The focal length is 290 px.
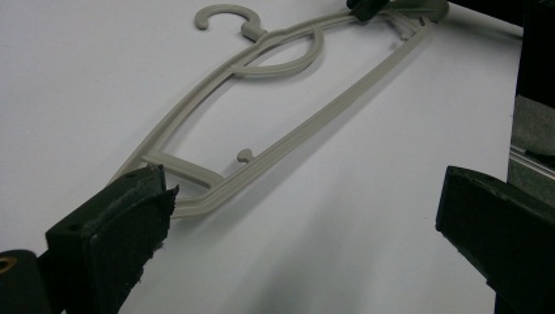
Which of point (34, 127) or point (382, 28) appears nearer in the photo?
point (34, 127)

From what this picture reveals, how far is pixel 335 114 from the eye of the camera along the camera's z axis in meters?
0.240

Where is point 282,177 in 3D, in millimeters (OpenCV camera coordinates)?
(3, 14, 197)

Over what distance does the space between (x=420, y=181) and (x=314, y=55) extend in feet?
0.515

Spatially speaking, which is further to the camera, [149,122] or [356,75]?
[356,75]

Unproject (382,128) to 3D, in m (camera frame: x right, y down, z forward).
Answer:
(0.088, -0.024, 0.238)

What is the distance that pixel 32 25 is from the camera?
0.265m

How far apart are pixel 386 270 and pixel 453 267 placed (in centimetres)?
4.4

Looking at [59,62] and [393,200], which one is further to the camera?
[59,62]

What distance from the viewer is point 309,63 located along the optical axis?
0.915 feet

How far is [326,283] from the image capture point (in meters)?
0.158

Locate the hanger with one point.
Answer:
(288,139)

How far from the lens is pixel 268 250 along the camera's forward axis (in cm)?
16.6

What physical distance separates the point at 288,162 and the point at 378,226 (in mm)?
74

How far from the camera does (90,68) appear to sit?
0.786ft

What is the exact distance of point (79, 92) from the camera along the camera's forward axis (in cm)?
22.2

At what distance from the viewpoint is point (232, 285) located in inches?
5.98

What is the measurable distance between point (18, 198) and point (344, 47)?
0.301 meters
